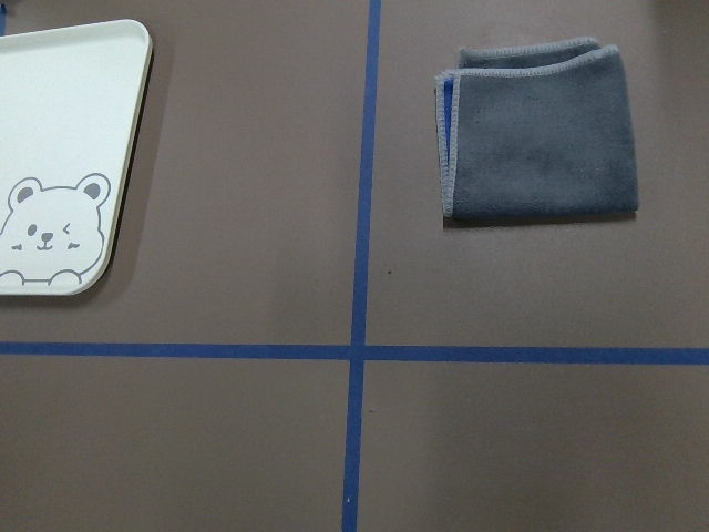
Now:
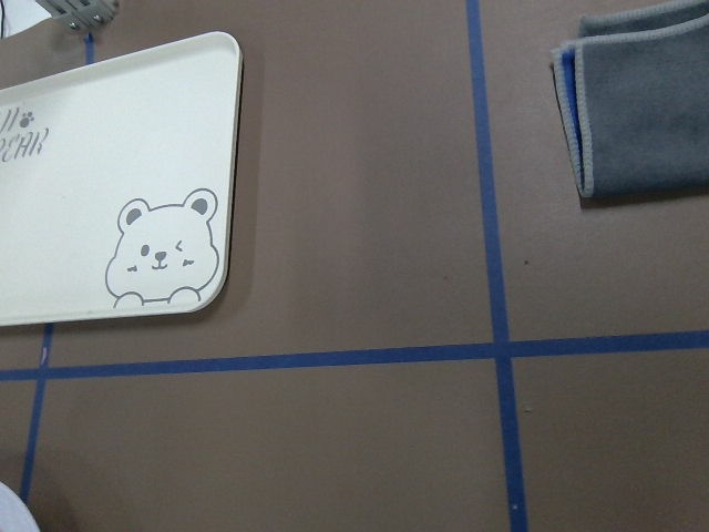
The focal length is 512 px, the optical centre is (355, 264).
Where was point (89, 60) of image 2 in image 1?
[1, 31]
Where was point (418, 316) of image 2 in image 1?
[286, 315]
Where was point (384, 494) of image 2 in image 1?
[234, 484]
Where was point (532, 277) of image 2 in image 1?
[392, 287]
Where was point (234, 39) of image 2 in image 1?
[145, 28]
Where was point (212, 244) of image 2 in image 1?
[99, 229]
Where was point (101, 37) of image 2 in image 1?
[15, 9]
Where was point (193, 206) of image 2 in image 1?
[85, 190]
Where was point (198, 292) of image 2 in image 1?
[80, 275]
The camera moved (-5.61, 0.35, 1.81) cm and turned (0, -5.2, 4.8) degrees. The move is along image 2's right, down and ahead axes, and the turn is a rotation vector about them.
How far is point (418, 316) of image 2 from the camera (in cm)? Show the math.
In image 1: (286, 315)
Lens distortion: small
With the camera's turn undone = (286, 315) rotated by (0, 5.2, -4.8) degrees = (337, 318)
Parallax in x = 337 - 418 = -81 px
Pixels from centre = 337 - 355 = -18 px
Depth = (focal length · move right - pixels from centre · move ahead) / parallax = (512 · (-5.61) - (-18) · 1.81) / (-81) = (-2872.32 - (-32.58)) / (-81) = -2839.74 / (-81) = 35.1 cm
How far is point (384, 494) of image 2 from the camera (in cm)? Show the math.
In image 1: (234, 484)
Lens distortion: small
With the camera's turn undone = (234, 484) rotated by (0, 5.2, -4.8) degrees = (301, 488)
Parallax in x = 301 - 384 = -83 px
Pixels from centre = 301 - 355 = -54 px
Depth = (focal length · move right - pixels from centre · move ahead) / parallax = (512 · (-5.61) - (-54) · 1.81) / (-83) = (-2872.32 - (-97.74)) / (-83) = -2774.58 / (-83) = 33.4 cm
